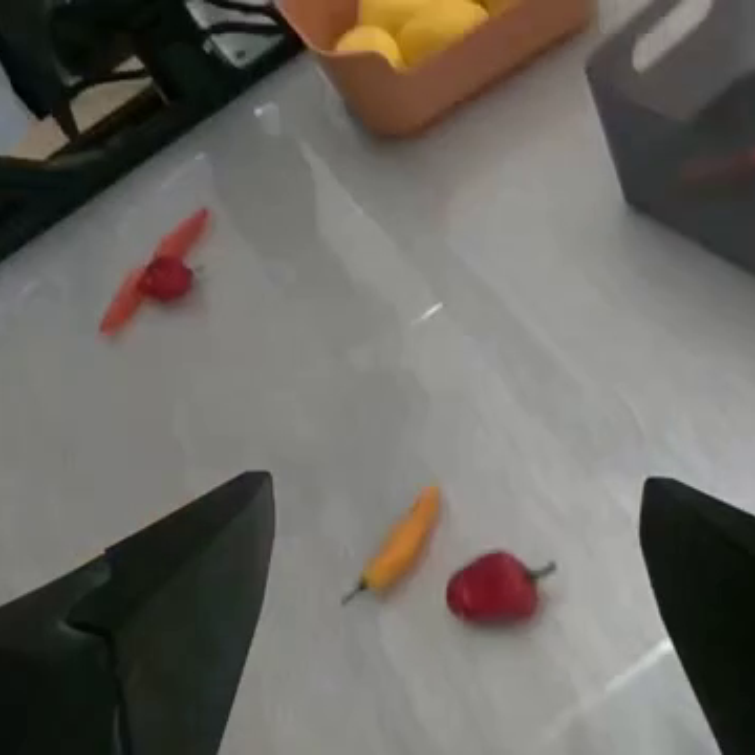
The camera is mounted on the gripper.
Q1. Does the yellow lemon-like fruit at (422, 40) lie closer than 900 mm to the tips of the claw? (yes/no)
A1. Yes

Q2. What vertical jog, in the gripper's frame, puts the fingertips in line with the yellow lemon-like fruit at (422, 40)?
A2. Up: 109 mm

